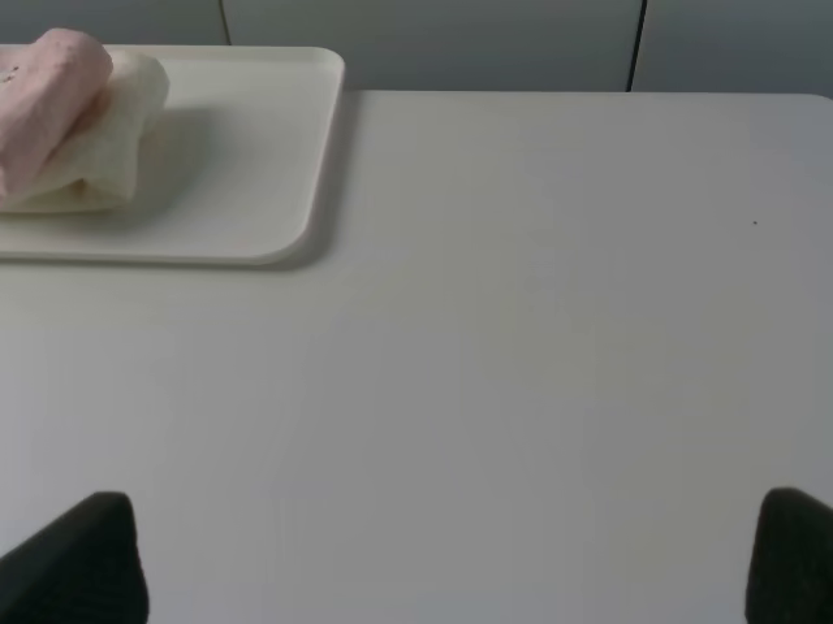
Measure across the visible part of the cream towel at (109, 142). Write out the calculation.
True size: about 13.5 cm
Edge pixels: (59, 212), (163, 68)
Size in the image = sqrt((163 - 59)^2 + (212 - 68)^2) = 178 px
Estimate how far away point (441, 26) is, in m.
0.72
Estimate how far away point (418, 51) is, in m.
0.74
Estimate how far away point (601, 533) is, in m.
0.39
